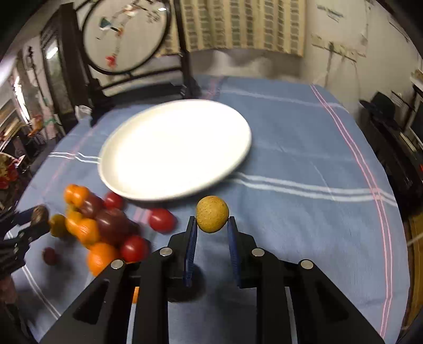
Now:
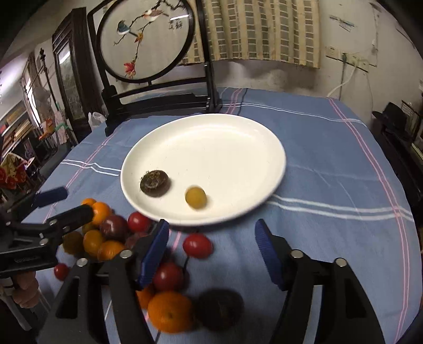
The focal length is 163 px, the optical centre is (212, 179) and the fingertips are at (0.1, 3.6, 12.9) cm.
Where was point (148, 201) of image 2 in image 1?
[122, 181]
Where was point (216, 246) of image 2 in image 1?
[179, 220]
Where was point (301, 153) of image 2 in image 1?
[273, 136]
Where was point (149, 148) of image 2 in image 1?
[126, 135]
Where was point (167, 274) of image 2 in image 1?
[132, 246]
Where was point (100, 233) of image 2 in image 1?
[80, 214]
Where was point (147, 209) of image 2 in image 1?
[120, 189]
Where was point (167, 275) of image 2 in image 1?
[132, 247]
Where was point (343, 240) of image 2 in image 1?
[312, 219]
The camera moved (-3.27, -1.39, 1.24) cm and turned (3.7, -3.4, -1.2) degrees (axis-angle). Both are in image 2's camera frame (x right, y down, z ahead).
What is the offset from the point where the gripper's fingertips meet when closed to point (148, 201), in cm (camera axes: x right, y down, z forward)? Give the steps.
Match in image 1: (122, 181)
Lens distortion: too large to triangulate
Estimated depth ≈ 20.7 cm
Right of the camera ≈ -8.6 cm
Down from the camera ≈ 2.9 cm
From the fingertips = (right, down, depth) - fingertips = (-8.6, 2.9, 20.7) - (0.1, 3.6, 12.9) = (-8.7, -0.7, 7.8) cm
Is that point where the fingertips would close? no
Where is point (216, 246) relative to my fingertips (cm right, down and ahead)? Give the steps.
Match in image 1: (179, 220)
Lens distortion: small
With the camera's turn undone = (179, 220) rotated by (-3.7, 3.4, 1.2) degrees = (187, 230)
Parallax in x = 187 - 216 = -29 px
Pixels from centre = 187 - 212 = -25 px
Depth = (focal length × move right - pixels from centre × move ahead) / parallax = (163 × (-3.27) - (-25) × 1.24) / (-29) = (-533.01 - (-31)) / (-29) = -502.01 / (-29) = 17.3 cm
Right of the camera ≈ 0.4 cm
Down from the camera ≈ 7.5 cm
From the fingertips = (right, down, depth) - fingertips = (0.4, 7.5, 17.3) - (0.1, 3.6, 12.9) = (0.3, 3.9, 4.4) cm
Is that point where the fingertips would close? no
